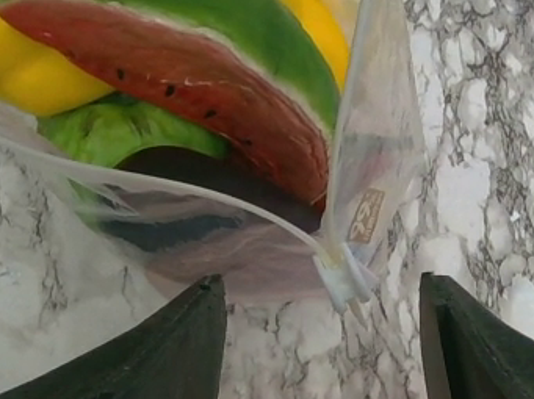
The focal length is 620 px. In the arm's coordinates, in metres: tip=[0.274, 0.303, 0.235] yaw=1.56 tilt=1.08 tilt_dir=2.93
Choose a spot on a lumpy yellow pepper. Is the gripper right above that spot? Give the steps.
Lumpy yellow pepper: pixel (22, 72)
Where the gripper would land: (210, 311)
Error right in the image ≈ -0.084 m
Error up in the image ≈ 0.081 m
Image right, in the arm's axes = (cos(yaw), sin(yaw)) = (cos(1.56), sin(1.56)) = (0.011, 1.000)
Image up, in the arm's axes = (-sin(yaw), cos(yaw)) = (-1.000, 0.011)
Move = error right × image right + error up × image up = -0.084 × (0.011, 1.000) + 0.081 × (-1.000, 0.011) = (-0.082, -0.083) m
Goal = tip + move = (0.274, 0.303) + (-0.082, -0.083) = (0.192, 0.220) m
Distance to move = √((-0.082)² + (-0.083)²) = 0.117 m
Lined up (within 0.02 m)? 0.117 ≥ 0.02, so no
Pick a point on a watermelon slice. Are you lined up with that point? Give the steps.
Watermelon slice: pixel (151, 14)
Where the gripper would land: (210, 311)
Error right in the image ≈ -0.042 m
Error up in the image ≈ 0.085 m
Image right, in the arm's axes = (cos(yaw), sin(yaw)) = (cos(1.56), sin(1.56)) = (0.011, 1.000)
Image up, in the arm's axes = (-sin(yaw), cos(yaw)) = (-1.000, 0.011)
Move = error right × image right + error up × image up = -0.042 × (0.011, 1.000) + 0.085 × (-1.000, 0.011) = (-0.085, -0.041) m
Goal = tip + move = (0.274, 0.303) + (-0.085, -0.041) = (0.189, 0.262) m
Distance to move = √((-0.085)² + (-0.041)²) = 0.094 m
Lined up (within 0.02 m)? 0.094 ≥ 0.02, so no
